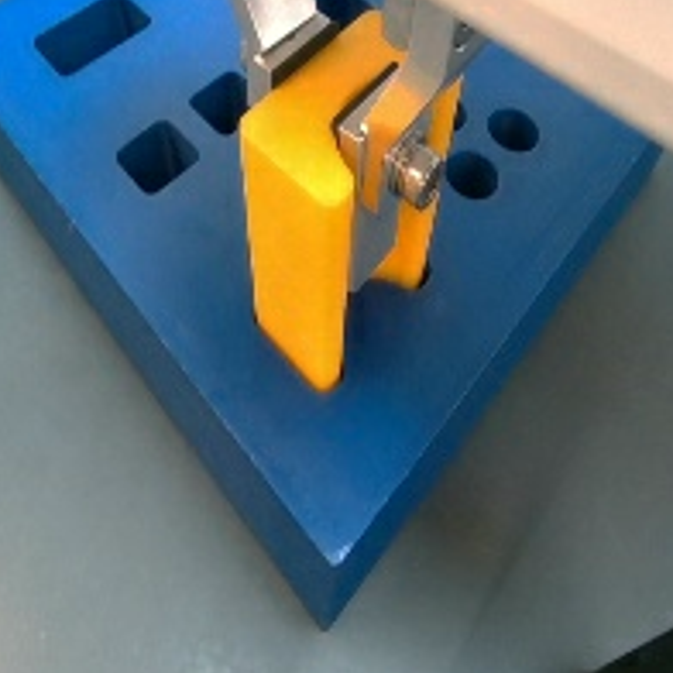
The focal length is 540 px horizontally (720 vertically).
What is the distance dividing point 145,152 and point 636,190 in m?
0.213

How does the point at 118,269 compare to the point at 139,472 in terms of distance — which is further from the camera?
the point at 139,472

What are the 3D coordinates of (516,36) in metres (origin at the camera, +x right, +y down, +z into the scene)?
(0.024, -0.030, 0.072)

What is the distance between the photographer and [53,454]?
184mm

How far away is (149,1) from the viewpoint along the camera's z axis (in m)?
0.222

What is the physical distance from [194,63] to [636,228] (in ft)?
0.661

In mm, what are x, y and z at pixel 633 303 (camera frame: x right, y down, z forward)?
(124, -10, 231)

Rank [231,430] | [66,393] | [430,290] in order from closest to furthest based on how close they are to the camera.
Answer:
1. [231,430]
2. [430,290]
3. [66,393]

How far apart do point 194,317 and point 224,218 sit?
0.031 meters

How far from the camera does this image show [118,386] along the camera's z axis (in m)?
0.198

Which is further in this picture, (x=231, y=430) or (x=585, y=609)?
(x=585, y=609)

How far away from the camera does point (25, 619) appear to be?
6.28 inches

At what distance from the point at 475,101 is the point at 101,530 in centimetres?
17.9

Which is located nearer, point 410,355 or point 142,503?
point 410,355

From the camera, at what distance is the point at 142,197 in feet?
0.568

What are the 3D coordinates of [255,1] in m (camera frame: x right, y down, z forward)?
(-0.018, -0.056, 0.118)

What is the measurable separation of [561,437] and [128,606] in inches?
6.15

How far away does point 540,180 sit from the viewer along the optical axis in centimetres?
18.5

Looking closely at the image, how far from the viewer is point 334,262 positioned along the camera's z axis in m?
0.120

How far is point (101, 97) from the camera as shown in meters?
0.193

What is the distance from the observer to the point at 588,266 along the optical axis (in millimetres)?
239

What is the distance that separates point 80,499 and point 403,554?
0.362ft

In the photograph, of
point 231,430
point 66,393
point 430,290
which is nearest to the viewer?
point 231,430
